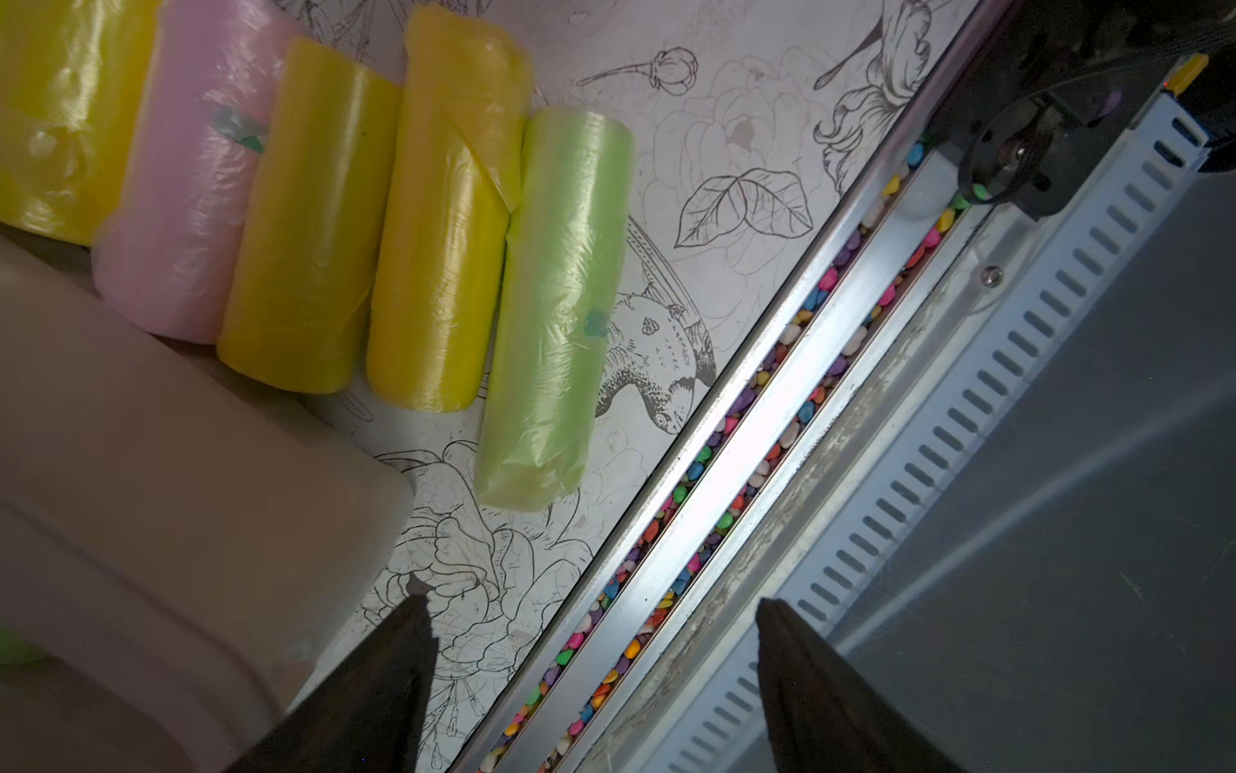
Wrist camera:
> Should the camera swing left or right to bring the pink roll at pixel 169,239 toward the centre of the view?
left
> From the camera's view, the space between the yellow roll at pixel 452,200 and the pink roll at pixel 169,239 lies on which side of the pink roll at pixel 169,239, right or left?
right
